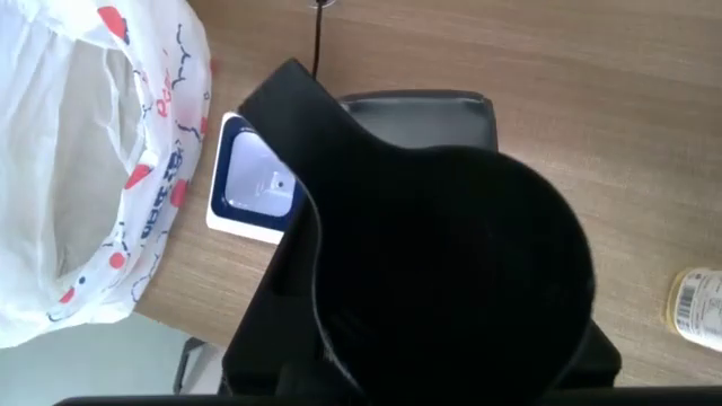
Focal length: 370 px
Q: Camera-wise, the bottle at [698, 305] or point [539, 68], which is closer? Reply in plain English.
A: Checking the bottle at [698, 305] against point [539, 68], the one with less depth is the bottle at [698, 305].
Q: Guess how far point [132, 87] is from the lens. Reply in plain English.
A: In camera coordinates, point [132, 87] has a depth of 39.6 cm.
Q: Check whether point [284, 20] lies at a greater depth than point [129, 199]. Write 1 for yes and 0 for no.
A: 1
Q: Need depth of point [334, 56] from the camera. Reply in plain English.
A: Looking through the camera, point [334, 56] is about 37.2 cm away.
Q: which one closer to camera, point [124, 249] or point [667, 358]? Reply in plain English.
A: Checking point [124, 249] against point [667, 358], the one with less depth is point [667, 358].
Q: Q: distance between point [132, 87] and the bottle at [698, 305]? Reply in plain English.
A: From point [132, 87] to the bottle at [698, 305] it is 55.0 cm.
